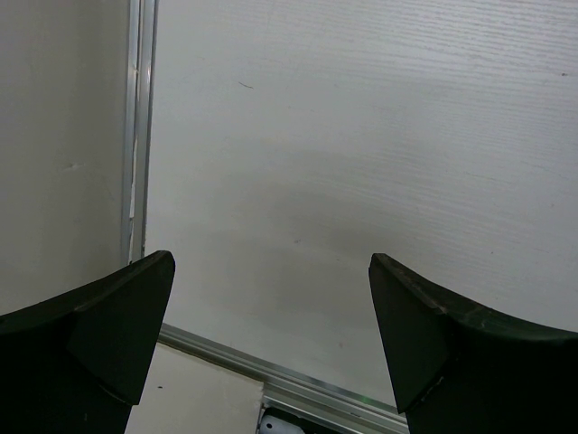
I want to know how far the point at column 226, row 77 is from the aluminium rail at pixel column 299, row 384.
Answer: 298 mm
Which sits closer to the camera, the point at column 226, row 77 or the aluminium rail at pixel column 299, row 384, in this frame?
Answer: the point at column 226, row 77
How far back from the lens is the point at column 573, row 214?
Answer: 243 mm
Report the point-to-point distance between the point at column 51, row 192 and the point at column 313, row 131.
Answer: 242 mm
